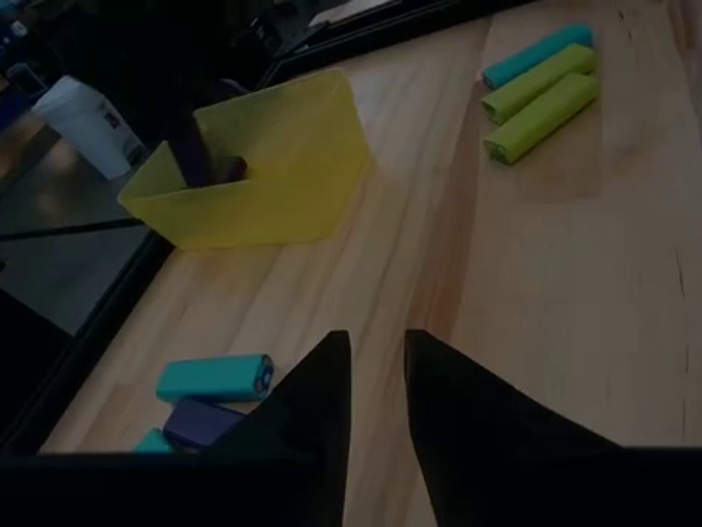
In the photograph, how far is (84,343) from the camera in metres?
0.357

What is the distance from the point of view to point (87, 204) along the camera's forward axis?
306.8 centimetres

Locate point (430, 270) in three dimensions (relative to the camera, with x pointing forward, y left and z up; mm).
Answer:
(275, -46, -4)

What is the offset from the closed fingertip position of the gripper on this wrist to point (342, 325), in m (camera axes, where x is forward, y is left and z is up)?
(0.167, 0.011, -0.016)

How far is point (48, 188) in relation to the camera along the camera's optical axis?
367.4cm

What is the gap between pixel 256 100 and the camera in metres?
0.409

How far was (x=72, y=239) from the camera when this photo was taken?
2.781m

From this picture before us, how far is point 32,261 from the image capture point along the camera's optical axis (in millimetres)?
2833

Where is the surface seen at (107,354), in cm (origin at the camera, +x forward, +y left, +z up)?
(36.1, 19.0, -7.1)

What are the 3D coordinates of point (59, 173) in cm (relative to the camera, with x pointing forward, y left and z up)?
(378.5, 239.3, 73.8)

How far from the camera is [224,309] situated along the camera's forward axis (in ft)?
1.100

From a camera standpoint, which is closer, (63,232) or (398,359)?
(398,359)

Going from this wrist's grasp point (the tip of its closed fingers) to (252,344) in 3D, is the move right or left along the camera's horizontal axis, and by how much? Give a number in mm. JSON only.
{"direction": "left", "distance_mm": 69}

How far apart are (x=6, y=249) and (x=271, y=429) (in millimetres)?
3936

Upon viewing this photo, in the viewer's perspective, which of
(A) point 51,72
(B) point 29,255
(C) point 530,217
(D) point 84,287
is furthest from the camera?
(A) point 51,72

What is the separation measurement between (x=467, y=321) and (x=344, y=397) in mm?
175

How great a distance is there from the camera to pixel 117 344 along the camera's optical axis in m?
0.364

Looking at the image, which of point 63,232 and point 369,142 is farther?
point 63,232

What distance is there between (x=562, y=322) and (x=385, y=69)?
34.3cm

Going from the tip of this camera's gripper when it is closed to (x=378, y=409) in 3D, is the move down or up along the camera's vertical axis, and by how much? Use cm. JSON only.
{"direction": "down", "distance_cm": 5.1}

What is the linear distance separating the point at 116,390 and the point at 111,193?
3.042 metres

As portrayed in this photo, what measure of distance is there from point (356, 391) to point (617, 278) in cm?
13.6

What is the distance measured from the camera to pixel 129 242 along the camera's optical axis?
7.922 ft

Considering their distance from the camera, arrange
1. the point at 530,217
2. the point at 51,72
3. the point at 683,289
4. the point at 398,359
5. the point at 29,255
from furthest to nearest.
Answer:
1. the point at 51,72
2. the point at 29,255
3. the point at 530,217
4. the point at 398,359
5. the point at 683,289

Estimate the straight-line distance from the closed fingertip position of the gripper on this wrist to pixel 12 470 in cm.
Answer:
8.3

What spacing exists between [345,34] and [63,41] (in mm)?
376

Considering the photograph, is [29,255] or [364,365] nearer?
[364,365]
